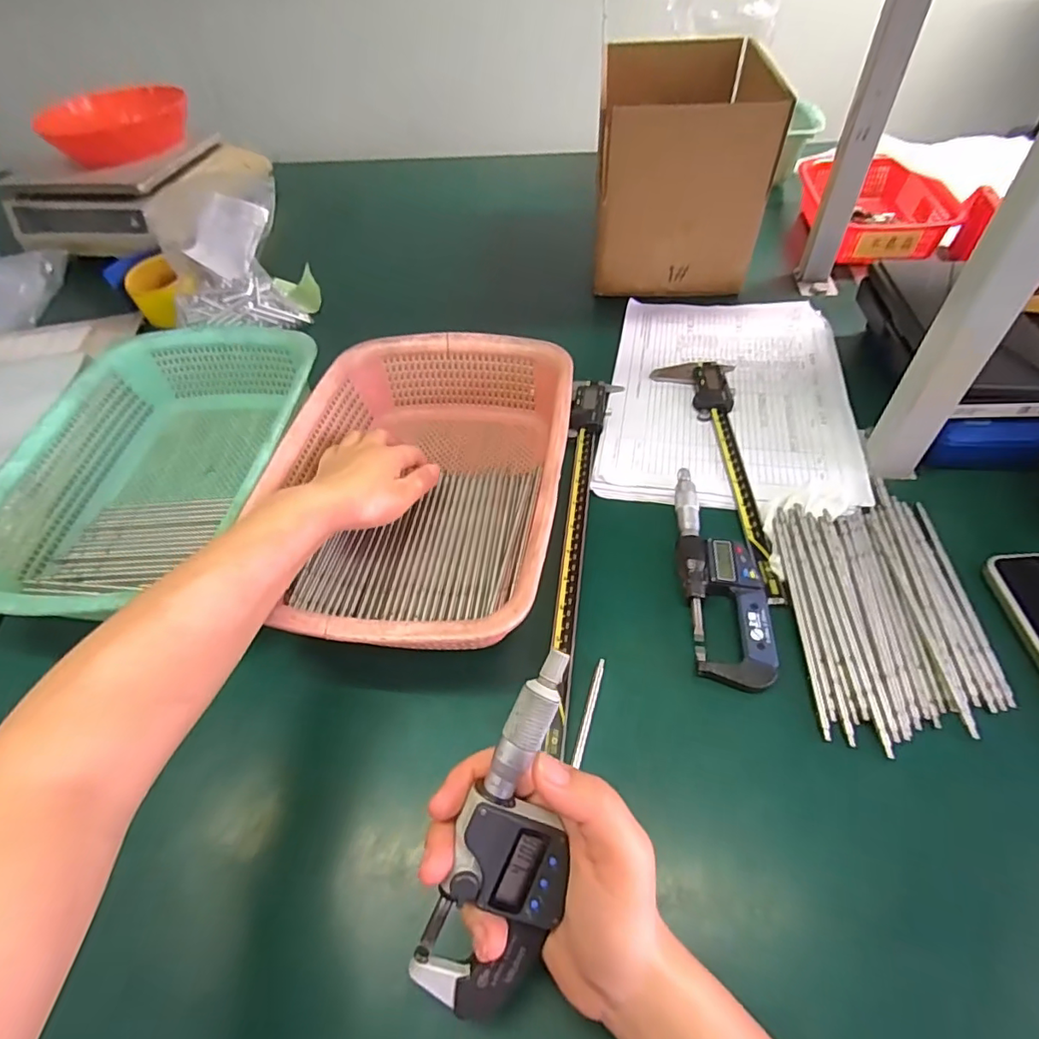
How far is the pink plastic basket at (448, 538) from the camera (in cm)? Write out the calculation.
Edge pixels: (245, 505), (556, 505)
Real size ≈ 25.1 cm
Size in pixels = 556 − 245 = 311 px
Focal length ≈ 540 px
Distance = focal length × real size / size in pixels = 540 × 25.1 / 311 = 43.6 cm
